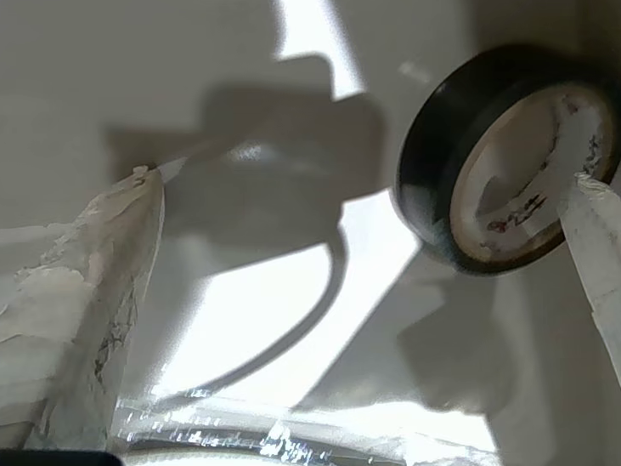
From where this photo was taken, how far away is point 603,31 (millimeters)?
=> 139 millimeters
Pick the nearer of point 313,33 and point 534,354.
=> point 313,33
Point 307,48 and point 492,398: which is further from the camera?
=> point 492,398
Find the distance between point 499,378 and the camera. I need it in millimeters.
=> 217 millimeters
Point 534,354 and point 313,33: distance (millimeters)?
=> 159 millimeters
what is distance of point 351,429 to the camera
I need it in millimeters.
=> 199 millimeters
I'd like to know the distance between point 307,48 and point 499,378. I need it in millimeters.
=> 156 millimeters
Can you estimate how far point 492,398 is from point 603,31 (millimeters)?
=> 145 millimeters
